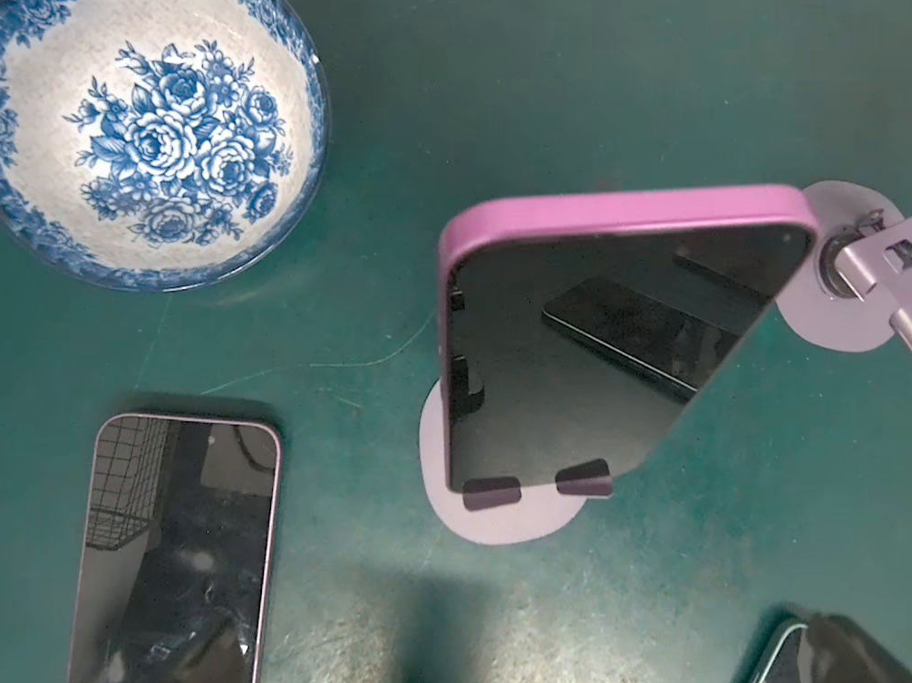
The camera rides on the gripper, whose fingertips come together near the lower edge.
**lateral offset of the purple-cased phone at (x=512, y=221) from the gripper fingers? (Unit: metres)**
left by 0.002

**lateral offset of the blue-and-white porcelain bowl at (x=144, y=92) from the gripper fingers? (Unit: metres)**
left by 0.156

**If the end effector travels 0.013m straight along where it's pointed, does it stop short of the purple-cased phone at (x=512, y=221)?**
Yes

**In this picture, how far from the camera is the blue-and-white porcelain bowl? (Unit: metres) Number only.**
0.250

**The purple-cased phone at (x=512, y=221) - up or down from the gripper's centerline in the wrist image?**
up

